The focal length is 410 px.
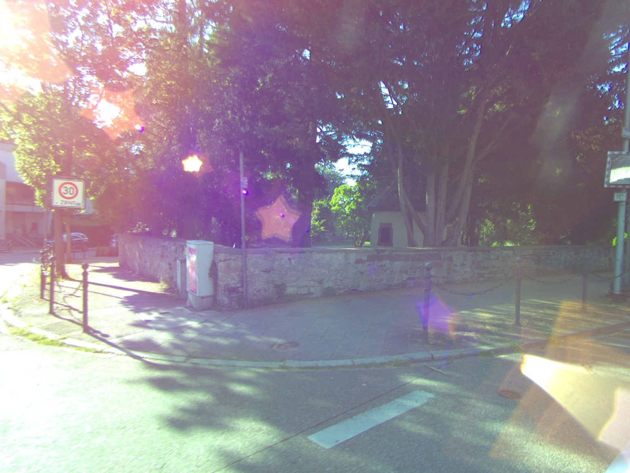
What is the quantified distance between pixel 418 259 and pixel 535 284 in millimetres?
3278

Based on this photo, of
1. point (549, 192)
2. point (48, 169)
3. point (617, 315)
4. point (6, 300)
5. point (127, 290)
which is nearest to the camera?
point (617, 315)

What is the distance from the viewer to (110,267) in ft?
57.9

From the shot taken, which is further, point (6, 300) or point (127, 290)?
point (127, 290)

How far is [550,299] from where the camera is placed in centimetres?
835

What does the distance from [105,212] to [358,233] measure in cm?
4224

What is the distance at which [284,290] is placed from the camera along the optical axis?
8.04 metres

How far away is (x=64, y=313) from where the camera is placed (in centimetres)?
769

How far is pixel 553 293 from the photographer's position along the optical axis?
29.7 feet

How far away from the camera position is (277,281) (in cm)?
796

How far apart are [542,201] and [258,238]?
43.1 meters

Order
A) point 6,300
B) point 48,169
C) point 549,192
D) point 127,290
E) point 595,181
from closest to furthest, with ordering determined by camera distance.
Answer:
1. point 6,300
2. point 127,290
3. point 48,169
4. point 549,192
5. point 595,181

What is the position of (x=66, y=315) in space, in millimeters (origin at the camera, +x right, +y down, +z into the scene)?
(-4552, 1398, 7505)

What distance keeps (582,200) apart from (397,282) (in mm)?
10469

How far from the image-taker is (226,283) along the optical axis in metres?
7.47

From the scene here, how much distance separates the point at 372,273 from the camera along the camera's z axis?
916cm

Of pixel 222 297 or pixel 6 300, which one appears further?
pixel 6 300

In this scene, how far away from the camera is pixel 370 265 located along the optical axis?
30.0ft

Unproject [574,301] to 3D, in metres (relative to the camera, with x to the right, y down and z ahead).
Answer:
(5.31, 1.27, 8.20)

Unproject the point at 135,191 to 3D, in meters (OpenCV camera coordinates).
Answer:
(-5.98, -1.43, 13.58)

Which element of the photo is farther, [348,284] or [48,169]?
[48,169]

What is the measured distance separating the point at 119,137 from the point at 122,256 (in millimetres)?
7146

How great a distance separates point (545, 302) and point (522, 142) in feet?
20.8
